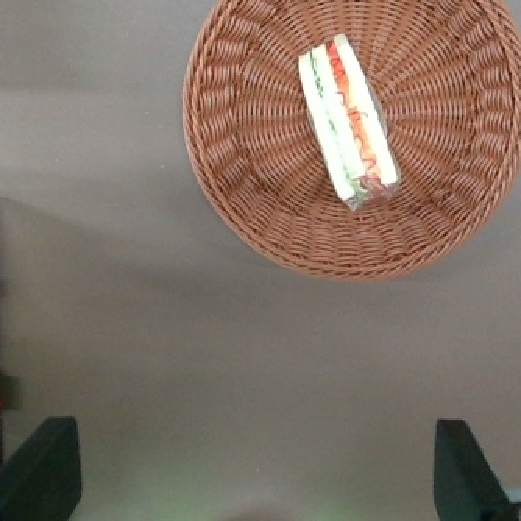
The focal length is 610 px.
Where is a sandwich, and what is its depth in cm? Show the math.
Position in the image: (347, 119)
Opposite edges: (316, 132), (379, 111)
Apparent span = √((379 - 316)² + (132 - 111)²) = 66 px
Physical span ≈ 5.3 cm
Distance from the camera = focal length × physical span / apparent span = 610 × 5.3 / 66 = 49.0 cm
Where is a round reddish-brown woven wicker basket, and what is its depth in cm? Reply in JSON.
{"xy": [258, 10], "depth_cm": 51.1}
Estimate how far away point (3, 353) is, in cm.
65.6
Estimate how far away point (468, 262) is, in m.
0.60
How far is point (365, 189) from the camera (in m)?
0.46
